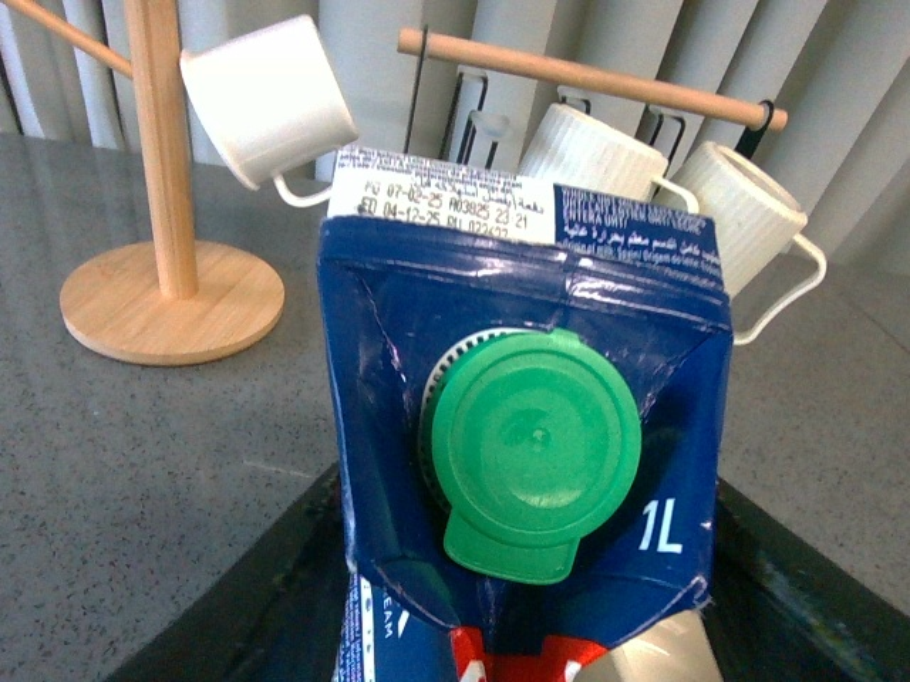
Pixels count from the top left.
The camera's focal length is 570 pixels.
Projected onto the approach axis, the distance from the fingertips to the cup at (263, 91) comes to 8.5 in.
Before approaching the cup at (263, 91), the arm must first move 3.9 in left and 1.6 in up.
